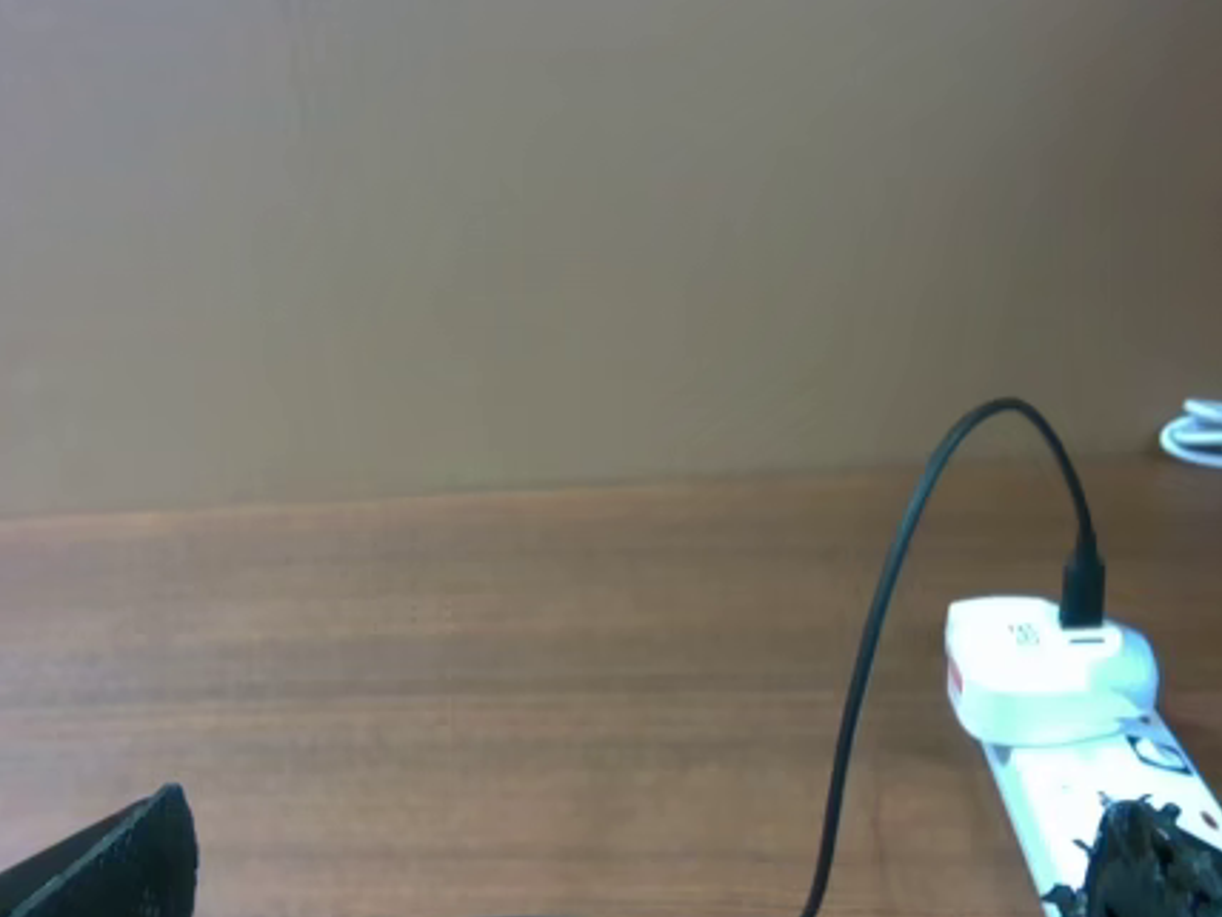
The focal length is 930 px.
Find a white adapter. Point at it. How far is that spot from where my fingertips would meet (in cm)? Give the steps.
Where the fingertips would meet: at (640, 845), depth: about 9.5 cm
White adapter: at (1054, 689), depth: about 32.4 cm
Ahead = object depth - fingertip depth = 32.4 - 9.5 = 22.9 cm
Right of the fingertips: about 14.5 cm
Down from the fingertips: about 3.0 cm
Distance = sqrt(ahead^2 + right^2 + down^2) = sqrt(22.9^2 + 14.5^2 + 3.0^2) = 27.3 cm
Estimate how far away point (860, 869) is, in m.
0.317
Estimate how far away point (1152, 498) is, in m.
0.548
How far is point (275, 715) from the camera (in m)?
0.427
